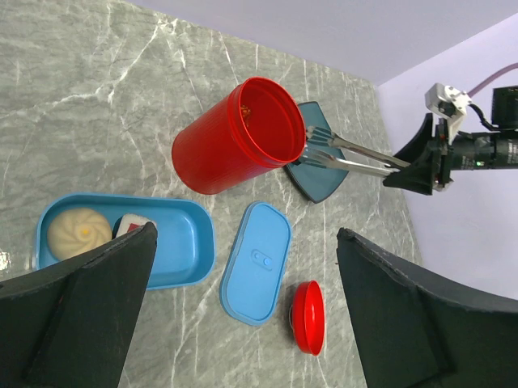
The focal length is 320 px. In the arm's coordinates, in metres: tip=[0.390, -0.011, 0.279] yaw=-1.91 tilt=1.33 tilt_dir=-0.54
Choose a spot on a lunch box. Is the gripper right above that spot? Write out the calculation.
Lunch box: at (186, 242)
Going straight down, the gripper lands at: (96, 279)
Error right in the image ≈ 0.100 m
Error up in the image ≈ 0.056 m
Image right, in the arm's axes = (cos(yaw), sin(yaw)) = (cos(-1.91), sin(-1.91)) = (-0.333, -0.943)
Image up, in the arm's axes = (-sin(yaw), cos(yaw)) = (0.943, -0.333)
Move = error right × image right + error up × image up = 0.100 × (-0.333, -0.943) + 0.056 × (0.943, -0.333) = (0.020, -0.113) m
Goal = tip + move = (0.390, -0.011) + (0.020, -0.113) = (0.410, -0.124) m
Distance to move = √(0.020² + (-0.113)²) = 0.115 m
Lined up (within 0.02 m)? 0.115 ≥ 0.02, so no
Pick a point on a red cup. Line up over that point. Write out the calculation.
Red cup: at (235, 137)
Going straight down, the gripper lands at: (96, 279)
Error right in the image ≈ 0.080 m
Error up in the image ≈ 0.145 m
Image right, in the arm's axes = (cos(yaw), sin(yaw)) = (cos(-1.91), sin(-1.91)) = (-0.333, -0.943)
Image up, in the arm's axes = (-sin(yaw), cos(yaw)) = (0.943, -0.333)
Move = error right × image right + error up × image up = 0.080 × (-0.333, -0.943) + 0.145 × (0.943, -0.333) = (0.110, -0.124) m
Goal = tip + move = (0.390, -0.011) + (0.110, -0.124) = (0.500, -0.135) m
Distance to move = √(0.110² + (-0.124)²) = 0.166 m
Lined up to begin with (within 0.02 m)? 0.166 ≥ 0.02, so no
